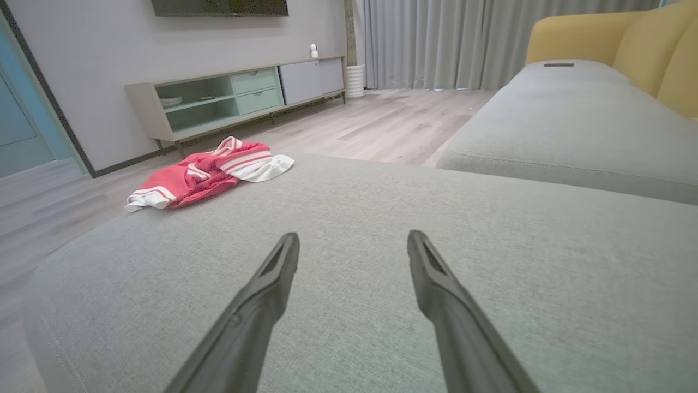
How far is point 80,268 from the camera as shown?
0.314 metres

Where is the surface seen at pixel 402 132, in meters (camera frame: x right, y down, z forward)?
(0.390, -0.635, 1.983)

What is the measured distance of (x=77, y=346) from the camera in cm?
23.1

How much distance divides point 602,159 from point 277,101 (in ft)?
7.851

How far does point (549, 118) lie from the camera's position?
25.47 inches

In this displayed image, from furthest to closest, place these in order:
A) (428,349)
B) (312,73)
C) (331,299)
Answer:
(312,73) > (331,299) > (428,349)

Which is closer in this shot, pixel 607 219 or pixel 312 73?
pixel 607 219

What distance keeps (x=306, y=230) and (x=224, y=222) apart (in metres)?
0.116

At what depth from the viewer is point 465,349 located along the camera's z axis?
0.203ft

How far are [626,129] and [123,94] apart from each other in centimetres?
255.7

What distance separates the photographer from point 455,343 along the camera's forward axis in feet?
0.215

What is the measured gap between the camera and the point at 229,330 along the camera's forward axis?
6.5 cm

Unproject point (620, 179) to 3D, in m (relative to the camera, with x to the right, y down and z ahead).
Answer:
(0.478, -0.069, 0.454)

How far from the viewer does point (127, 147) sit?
1.883 m

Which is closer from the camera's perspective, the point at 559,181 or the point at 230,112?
the point at 559,181

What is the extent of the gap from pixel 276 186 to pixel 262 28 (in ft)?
9.192

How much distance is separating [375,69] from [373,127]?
2297mm

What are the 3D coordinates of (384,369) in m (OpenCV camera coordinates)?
(0.022, 0.097, 0.170)

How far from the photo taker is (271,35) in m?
2.587

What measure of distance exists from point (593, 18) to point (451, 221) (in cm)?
282.5

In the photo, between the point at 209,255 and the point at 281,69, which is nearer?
the point at 209,255

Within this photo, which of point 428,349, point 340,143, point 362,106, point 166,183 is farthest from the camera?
point 362,106

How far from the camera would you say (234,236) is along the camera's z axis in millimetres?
311
